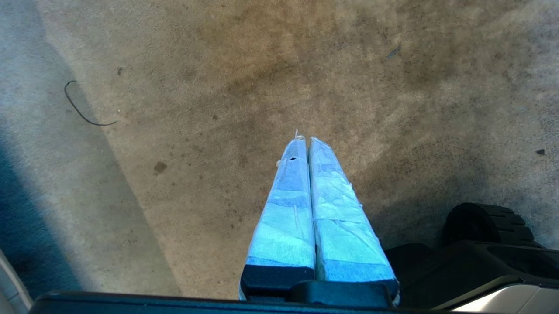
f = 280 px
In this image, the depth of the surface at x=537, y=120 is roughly 0.48 meters.
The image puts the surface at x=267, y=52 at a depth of 0.46 meters.
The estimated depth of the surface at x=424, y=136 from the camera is 0.49 meters.
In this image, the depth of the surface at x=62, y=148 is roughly 0.52 meters.
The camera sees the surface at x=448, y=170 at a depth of 0.50 meters.
